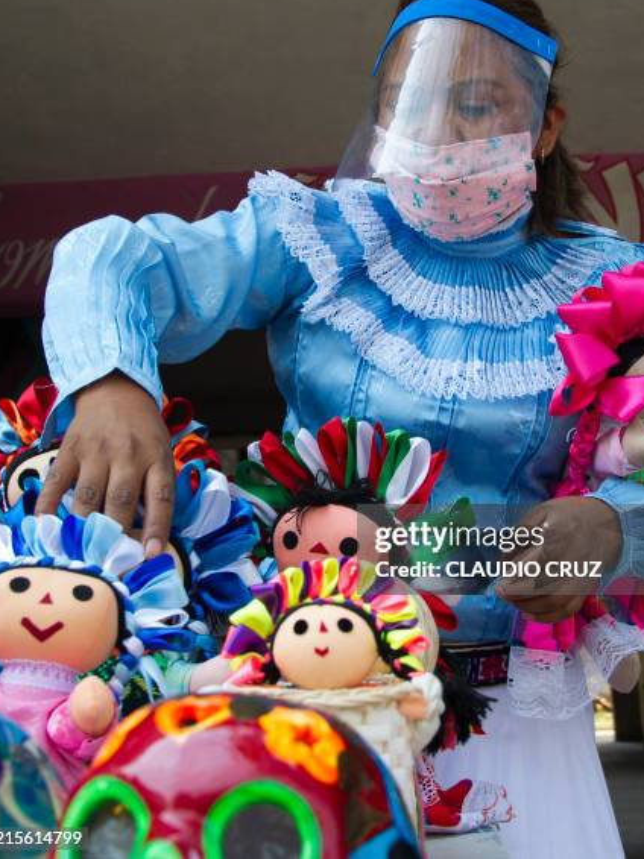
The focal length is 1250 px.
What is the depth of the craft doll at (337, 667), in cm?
75.1
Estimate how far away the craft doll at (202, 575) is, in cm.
107.8
